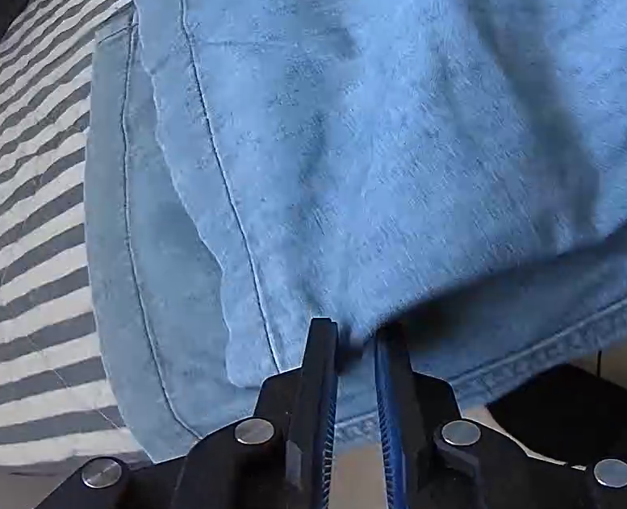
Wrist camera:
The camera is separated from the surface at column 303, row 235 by 15.6 cm.
